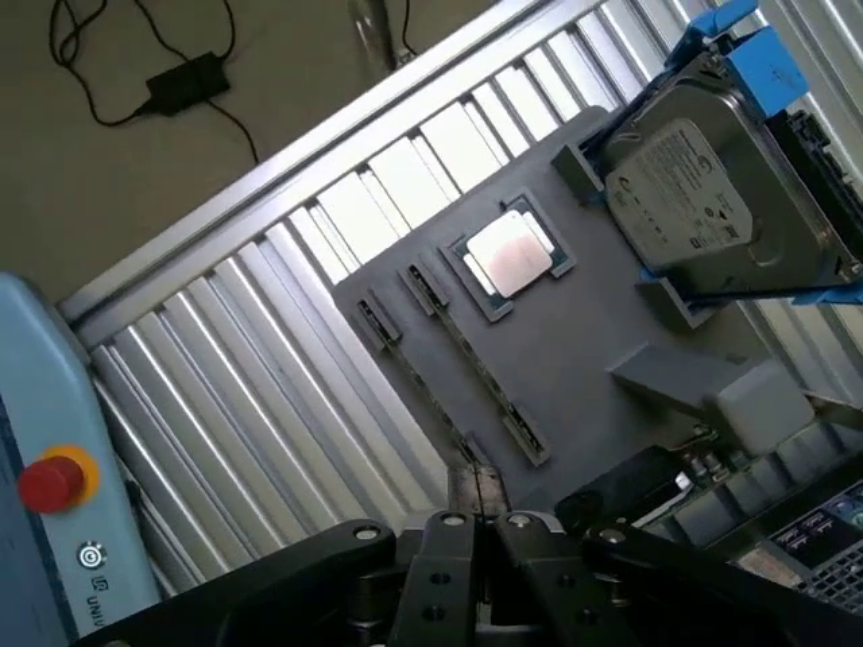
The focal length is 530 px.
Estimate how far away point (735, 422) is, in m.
0.199
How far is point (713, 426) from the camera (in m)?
0.218
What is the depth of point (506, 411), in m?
0.326
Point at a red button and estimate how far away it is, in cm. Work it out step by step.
Position in the image: (51, 481)
Edges: (45, 460), (58, 511)
Size in pixels = √((58 − 45)² + (511 − 460)²) = 53 px
Actual size ≈ 2.9 cm
Depth = focal length × actual size / size in pixels = 530 × 2.9 / 53 = 29.0 cm
